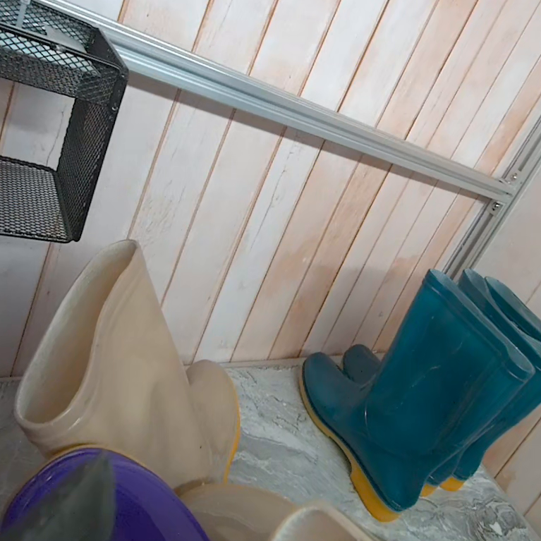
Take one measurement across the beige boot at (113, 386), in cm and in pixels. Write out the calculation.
Actual size ≈ 16.7 cm
Edges: (59, 307), (183, 486)
Size in pixels = √((183 − 59)² + (486 − 307)²) = 218 px
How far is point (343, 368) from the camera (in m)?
0.775
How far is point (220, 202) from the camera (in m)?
0.592
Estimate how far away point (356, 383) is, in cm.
68.1
